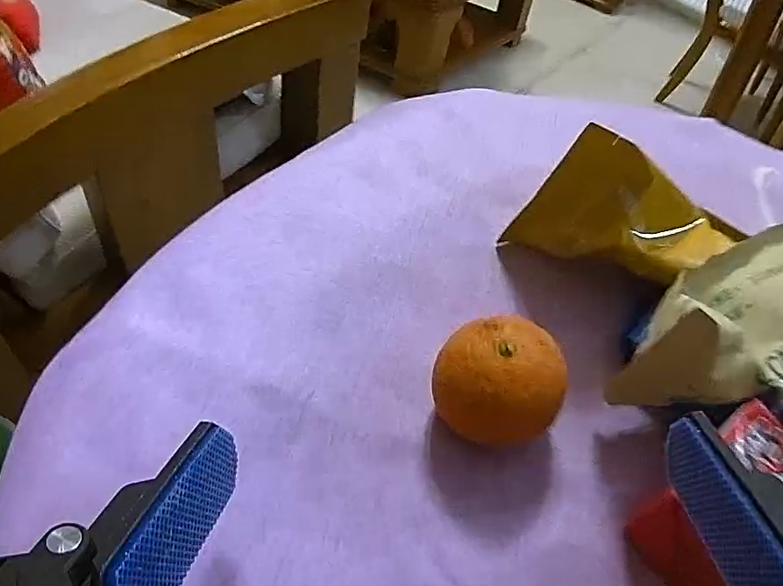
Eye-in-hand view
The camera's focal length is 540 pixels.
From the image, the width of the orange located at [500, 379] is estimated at 3.7 cm.
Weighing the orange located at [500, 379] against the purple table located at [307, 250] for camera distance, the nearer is the orange.
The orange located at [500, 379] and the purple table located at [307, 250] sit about 8.4 cm from each other.
